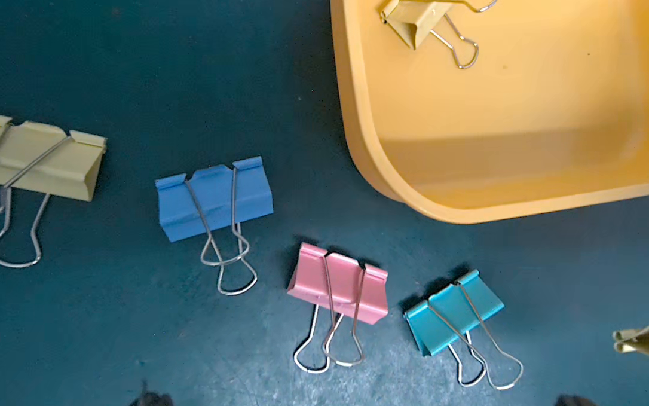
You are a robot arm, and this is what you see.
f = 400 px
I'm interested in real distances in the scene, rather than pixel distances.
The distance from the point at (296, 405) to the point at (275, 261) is 72mm.
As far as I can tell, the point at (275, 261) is 216mm from the camera.
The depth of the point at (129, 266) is 202mm.
